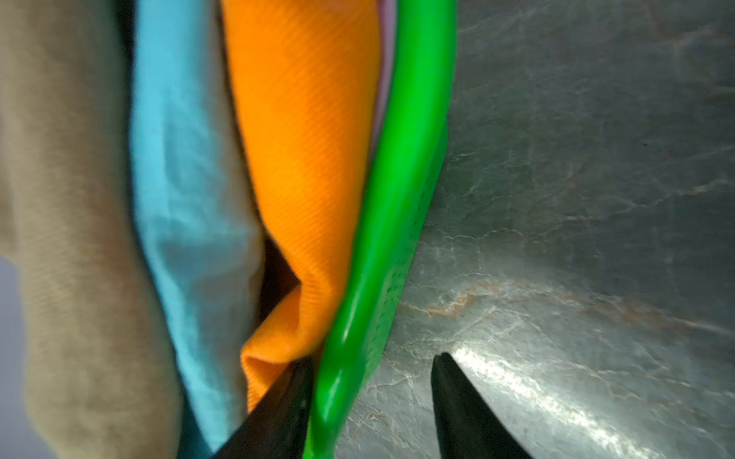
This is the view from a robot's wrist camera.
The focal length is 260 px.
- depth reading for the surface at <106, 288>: 6.4 cm.
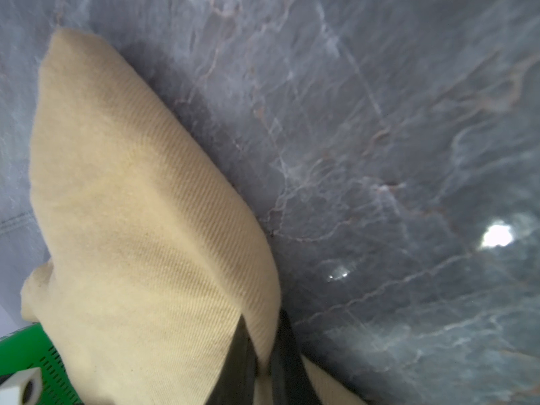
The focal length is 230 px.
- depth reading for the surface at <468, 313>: 6.7 cm.
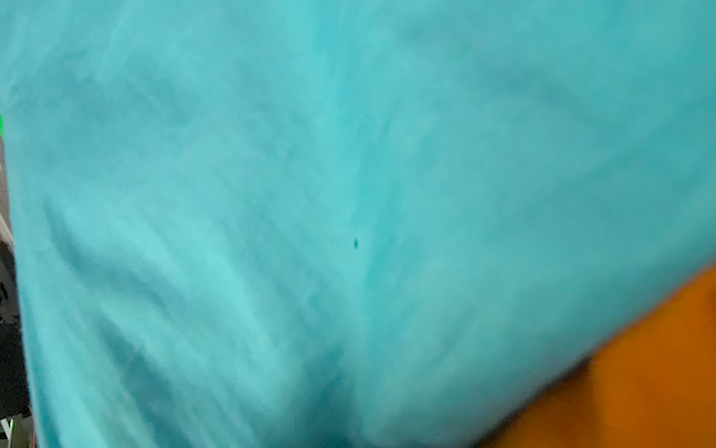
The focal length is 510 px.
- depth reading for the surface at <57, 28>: 13.8 cm.
